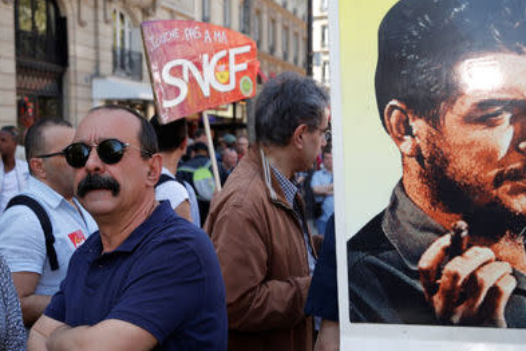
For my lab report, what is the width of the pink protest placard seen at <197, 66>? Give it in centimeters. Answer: 58.0 centimeters
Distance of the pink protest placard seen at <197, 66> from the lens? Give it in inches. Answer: 191.4 inches
